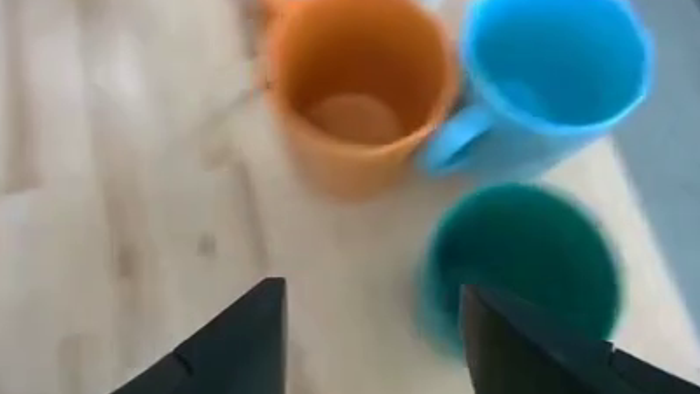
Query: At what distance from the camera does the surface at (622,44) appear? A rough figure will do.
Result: 11 in.
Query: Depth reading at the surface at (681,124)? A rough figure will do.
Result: 60 in.
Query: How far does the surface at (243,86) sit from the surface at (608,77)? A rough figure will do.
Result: 13 in.
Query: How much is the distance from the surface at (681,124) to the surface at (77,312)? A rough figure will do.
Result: 61 in.
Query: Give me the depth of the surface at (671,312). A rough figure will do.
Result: 13 in.
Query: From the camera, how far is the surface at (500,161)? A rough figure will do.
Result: 13 in.
